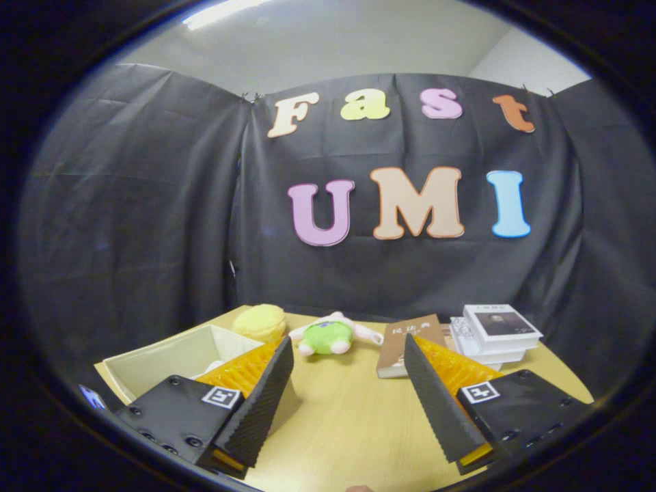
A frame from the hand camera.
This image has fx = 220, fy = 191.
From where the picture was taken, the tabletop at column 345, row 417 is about 0.296 metres away.
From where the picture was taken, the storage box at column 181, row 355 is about 0.317 metres away.
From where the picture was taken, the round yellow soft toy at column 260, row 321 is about 0.610 metres away.
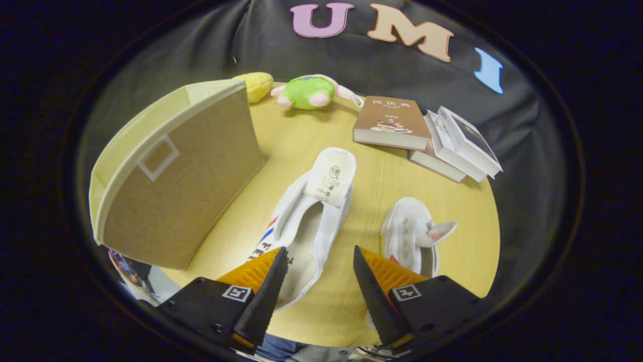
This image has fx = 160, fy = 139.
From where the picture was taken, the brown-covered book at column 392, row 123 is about 0.332 metres away.
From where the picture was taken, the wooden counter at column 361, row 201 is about 0.271 metres away.
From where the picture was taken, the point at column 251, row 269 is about 0.098 metres away.
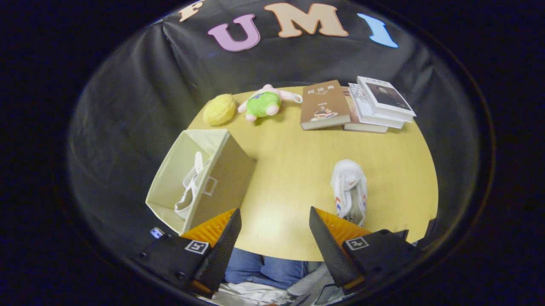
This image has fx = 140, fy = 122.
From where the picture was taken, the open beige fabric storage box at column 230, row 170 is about 0.310 metres away.
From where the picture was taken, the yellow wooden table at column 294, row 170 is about 0.383 metres away.
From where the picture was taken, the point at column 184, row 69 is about 0.630 metres away.
